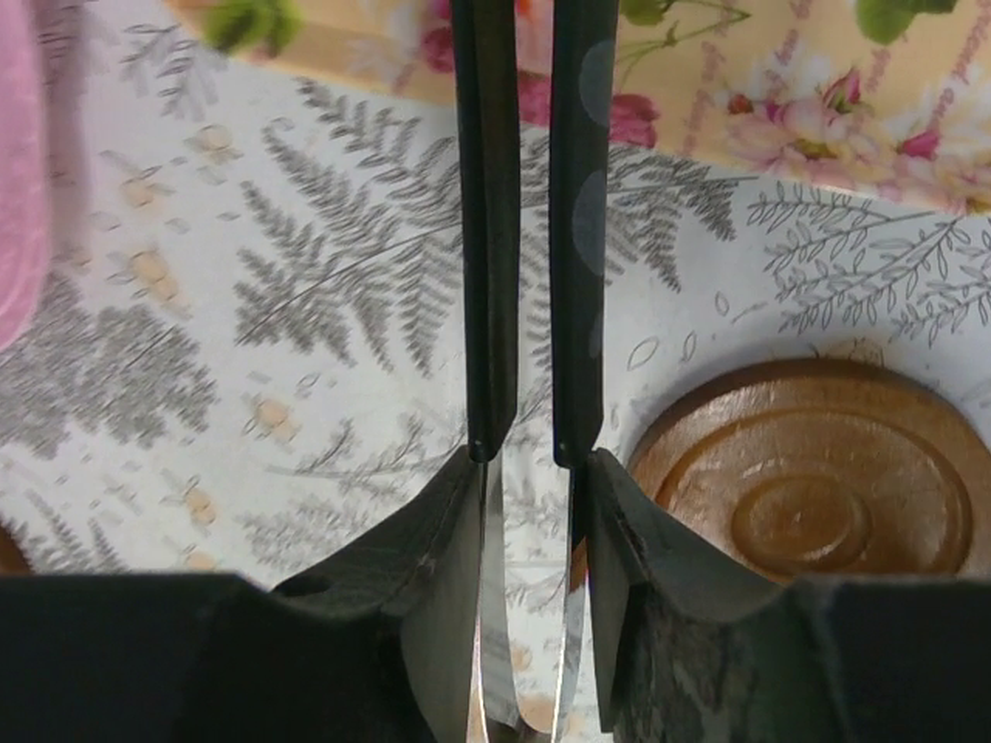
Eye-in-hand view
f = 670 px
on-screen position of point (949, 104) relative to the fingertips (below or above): above
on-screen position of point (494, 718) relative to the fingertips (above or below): below
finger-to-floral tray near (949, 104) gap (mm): 120
